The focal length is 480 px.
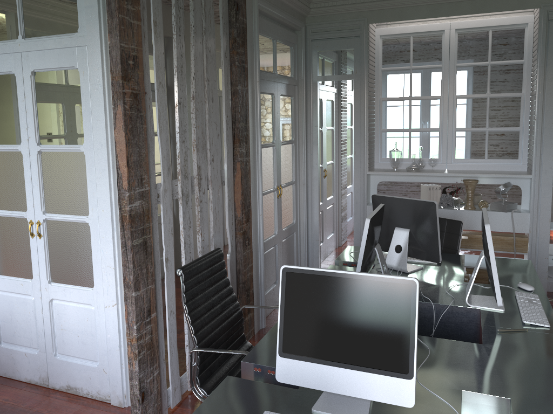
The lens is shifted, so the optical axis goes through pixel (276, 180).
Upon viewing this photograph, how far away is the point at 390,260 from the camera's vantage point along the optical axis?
3.18m

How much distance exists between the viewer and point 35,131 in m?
2.94

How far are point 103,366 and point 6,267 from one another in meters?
0.97

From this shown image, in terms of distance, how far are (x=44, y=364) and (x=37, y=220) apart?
3.20ft

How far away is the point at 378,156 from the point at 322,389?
3715 millimetres

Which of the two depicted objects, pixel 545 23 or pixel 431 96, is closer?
pixel 545 23

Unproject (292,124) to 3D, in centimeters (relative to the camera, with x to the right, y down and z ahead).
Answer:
(16, -56, 479)

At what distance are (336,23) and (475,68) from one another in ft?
4.69

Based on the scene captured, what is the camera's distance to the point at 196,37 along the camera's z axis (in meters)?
3.03

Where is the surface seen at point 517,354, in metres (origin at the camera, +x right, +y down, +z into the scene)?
(1.02, 0.74, 2.03)

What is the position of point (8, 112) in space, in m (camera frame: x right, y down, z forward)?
(-1.70, -0.43, 3.02)

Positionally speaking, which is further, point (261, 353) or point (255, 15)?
point (255, 15)

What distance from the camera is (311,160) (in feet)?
16.5

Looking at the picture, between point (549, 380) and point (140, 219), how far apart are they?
1.95 m

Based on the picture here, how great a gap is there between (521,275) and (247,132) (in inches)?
83.7

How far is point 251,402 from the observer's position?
67.6 inches

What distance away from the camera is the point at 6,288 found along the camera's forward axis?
3206mm

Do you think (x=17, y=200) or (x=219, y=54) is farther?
(x=219, y=54)

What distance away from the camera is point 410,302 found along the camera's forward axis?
1562 mm

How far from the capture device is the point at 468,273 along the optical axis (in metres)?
4.61

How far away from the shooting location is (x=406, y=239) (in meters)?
3.13

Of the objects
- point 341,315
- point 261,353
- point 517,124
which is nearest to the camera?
point 341,315

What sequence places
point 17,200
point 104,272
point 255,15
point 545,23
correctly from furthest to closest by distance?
point 545,23
point 255,15
point 17,200
point 104,272
